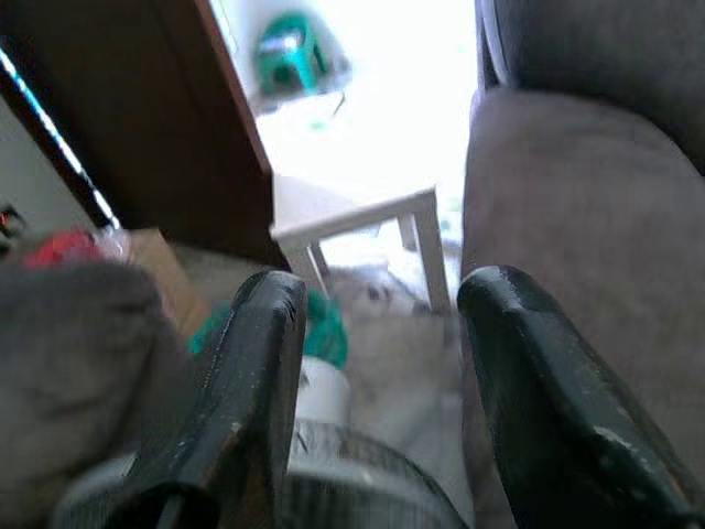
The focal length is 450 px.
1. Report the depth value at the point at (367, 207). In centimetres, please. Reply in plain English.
The point at (367, 207) appears at a camera distance of 89.1 cm.
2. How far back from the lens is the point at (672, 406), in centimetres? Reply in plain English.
The range from the camera to the point at (672, 406) is 23.2 cm.
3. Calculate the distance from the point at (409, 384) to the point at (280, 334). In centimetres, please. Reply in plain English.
A string stretched from the point at (409, 384) to the point at (280, 334) would measure 91.5 cm.
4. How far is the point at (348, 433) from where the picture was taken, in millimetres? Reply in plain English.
Along the camera's viewing axis, the point at (348, 433) is 342 mm out.
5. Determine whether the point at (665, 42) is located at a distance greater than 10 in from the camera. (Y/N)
Y.
